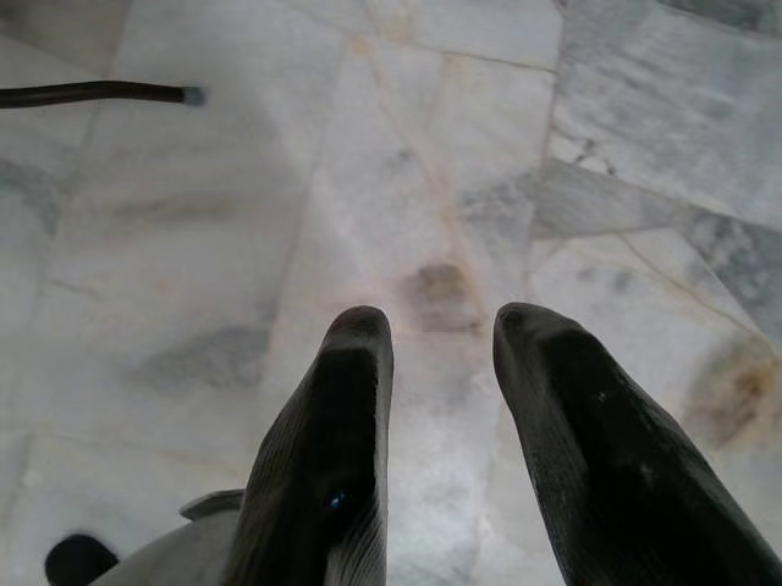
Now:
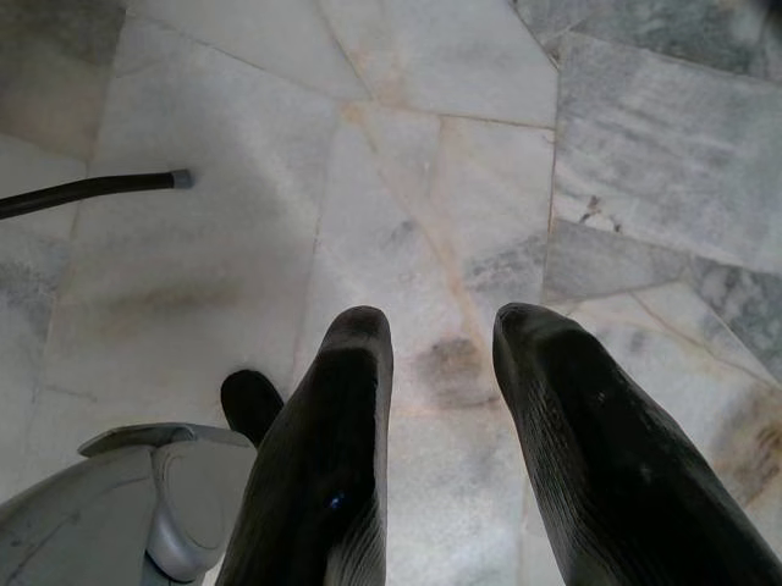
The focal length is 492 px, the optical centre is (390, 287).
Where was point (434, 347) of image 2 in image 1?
[421, 271]
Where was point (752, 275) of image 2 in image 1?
[743, 226]
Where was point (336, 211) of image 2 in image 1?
[337, 137]
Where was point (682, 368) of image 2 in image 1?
[665, 310]
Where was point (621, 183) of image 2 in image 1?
[618, 128]
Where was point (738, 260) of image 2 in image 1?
[730, 210]
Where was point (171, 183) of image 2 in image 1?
[181, 98]
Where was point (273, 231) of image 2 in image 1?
[275, 151]
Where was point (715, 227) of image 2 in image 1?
[709, 177]
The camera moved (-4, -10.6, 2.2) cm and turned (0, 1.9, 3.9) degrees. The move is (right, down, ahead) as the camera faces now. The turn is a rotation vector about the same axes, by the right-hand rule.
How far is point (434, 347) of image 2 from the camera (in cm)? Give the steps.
In image 1: (421, 271)
Lens distortion: small
Corrected for the turn = (421, 271) rotated by (0, -1.9, -3.9) degrees = (404, 270)
Shift in y = 270 - 347 = -77 px
Pixels from centre = 270 - 287 = -17 px
Depth = (focal length · move down - pixels from centre · move ahead) / shift = (492 · (-10.6) - (-17) · 2.2) / (-77) = (-5215.2 - (-37.4)) / (-77) = -5177.8 / (-77) = 67.2 cm
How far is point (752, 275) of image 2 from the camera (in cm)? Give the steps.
In image 1: (743, 226)
Lens distortion: small
Corrected for the turn = (743, 226) rotated by (0, -1.9, -3.9) degrees = (714, 205)
Shift in y = 205 - 275 = -70 px
Pixels from centre = 205 - 287 = -82 px
Depth = (focal length · move down - pixels from centre · move ahead) / shift = (492 · (-10.6) - (-82) · 2.2) / (-70) = (-5215.2 - (-180.4)) / (-70) = -5034.8 / (-70) = 71.9 cm
